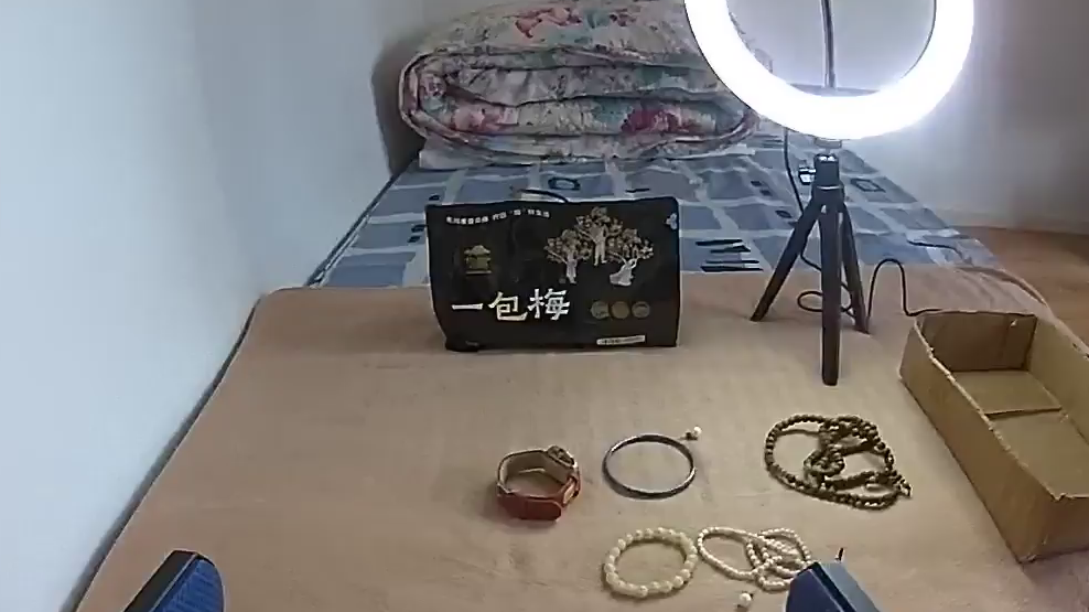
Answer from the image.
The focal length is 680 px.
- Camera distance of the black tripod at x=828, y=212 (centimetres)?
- About 56.0 centimetres.
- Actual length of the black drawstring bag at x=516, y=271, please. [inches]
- About 9.4 inches.
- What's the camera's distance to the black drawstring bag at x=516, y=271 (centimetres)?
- About 64.1 centimetres.
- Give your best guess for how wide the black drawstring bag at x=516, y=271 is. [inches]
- About 5.6 inches.
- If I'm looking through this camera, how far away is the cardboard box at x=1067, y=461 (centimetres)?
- About 42.2 centimetres.
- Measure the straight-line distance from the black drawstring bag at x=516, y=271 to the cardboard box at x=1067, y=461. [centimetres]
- About 54.6 centimetres.
